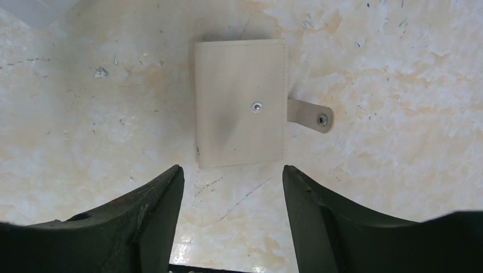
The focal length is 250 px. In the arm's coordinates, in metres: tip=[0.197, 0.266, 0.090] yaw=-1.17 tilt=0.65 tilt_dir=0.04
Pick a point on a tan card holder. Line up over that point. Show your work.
Tan card holder: at (240, 66)
Going straight down, the gripper lands at: (216, 143)
Gap right in the picture ≈ 0.019 m
Gap up in the picture ≈ 0.063 m
Picture right, in the arm's axes = (cos(yaw), sin(yaw)) = (cos(-1.17), sin(-1.17)) = (0.390, -0.921)
Picture up, in the arm's axes = (-sin(yaw), cos(yaw)) = (0.921, 0.390)
Move = gap right × picture right + gap up × picture up = 0.019 × (0.390, -0.921) + 0.063 × (0.921, 0.390) = (0.065, 0.007) m
Goal = tip + move = (0.197, 0.266) + (0.065, 0.007) = (0.262, 0.273) m
Distance to move = √(0.065² + 0.007²) = 0.065 m
Lined up before the move (within 0.02 m)? 0.065 ≥ 0.02, so no
